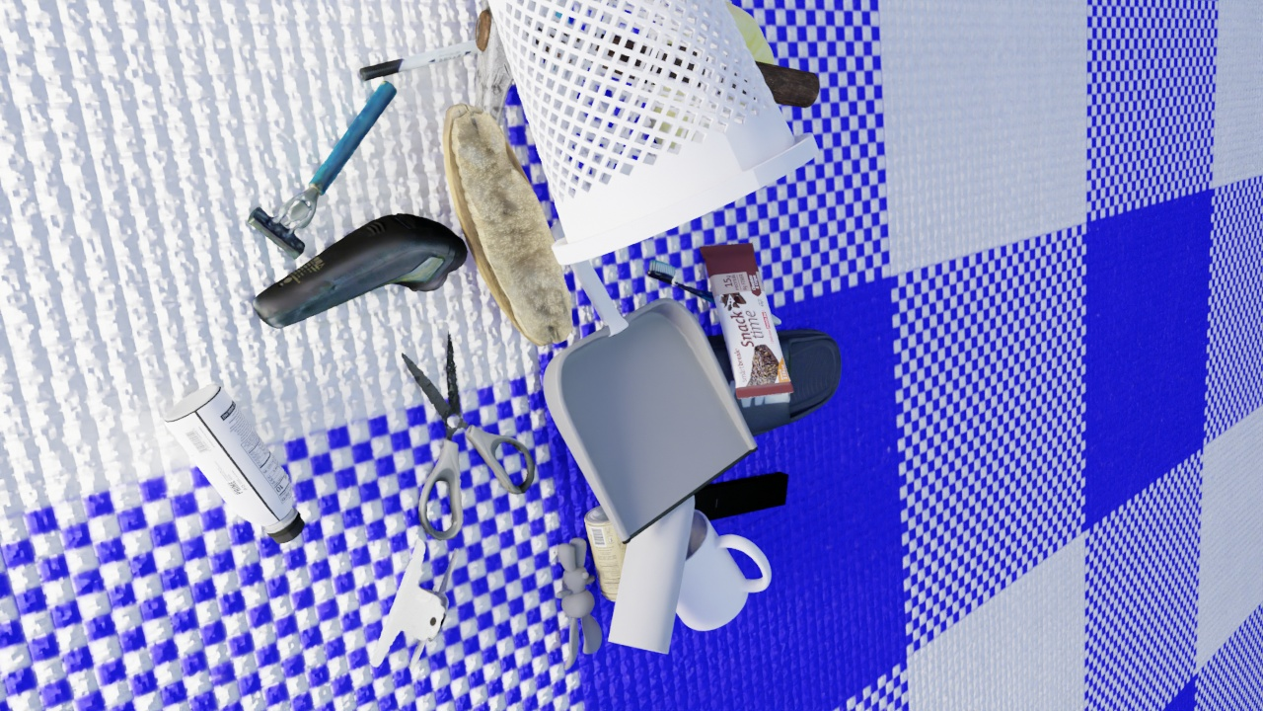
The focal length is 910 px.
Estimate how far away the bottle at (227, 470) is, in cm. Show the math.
Edges: (187, 394), (293, 538)
True span across the line of sight ≈ 11.9 cm
Span in the image = √((293 - 187)² + (538 - 394)²) = 179 px
Depth = focal length × true span / span in the image = 910 × 11.9 / 179 = 60.5 cm
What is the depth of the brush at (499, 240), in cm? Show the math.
Edges: (459, 103), (549, 344)
True span across the line of sight ≈ 18.9 cm
Span in the image = √((549 - 459)² + (344 - 103)²) = 257 px
Depth = focal length × true span / span in the image = 910 × 18.9 / 257 = 66.9 cm
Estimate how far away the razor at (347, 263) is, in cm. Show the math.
Edges: (253, 301), (467, 248)
True span across the line of sight ≈ 15.6 cm
Span in the image = √((467 - 253)² + (301 - 248)²) = 220 px
Depth = focal length × true span / span in the image = 910 × 15.6 / 220 = 64.5 cm
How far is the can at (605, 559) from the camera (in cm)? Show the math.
Edges: (592, 508), (614, 601)
True span across the line of sight ≈ 8.6 cm
Span in the image = √((614 - 592)² + (601 - 508)²) = 96 px
Depth = focal length × true span / span in the image = 910 × 8.6 / 96 = 81.5 cm
